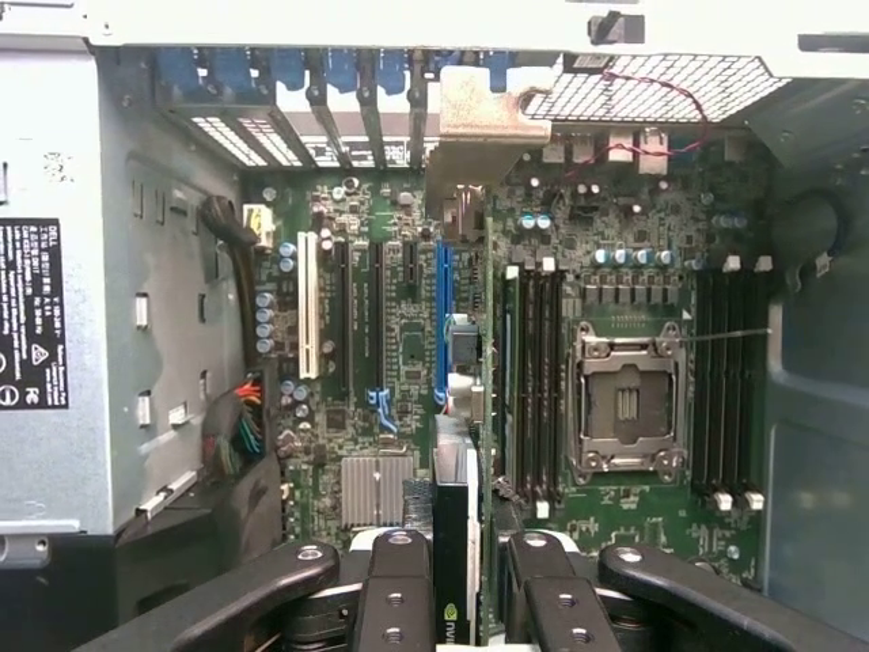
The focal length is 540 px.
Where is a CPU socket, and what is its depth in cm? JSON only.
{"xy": [629, 381], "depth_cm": 33.4}
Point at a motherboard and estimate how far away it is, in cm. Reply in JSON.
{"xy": [617, 326], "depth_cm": 33.4}
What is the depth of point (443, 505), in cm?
12.1
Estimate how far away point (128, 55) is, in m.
0.19
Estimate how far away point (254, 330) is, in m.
0.32
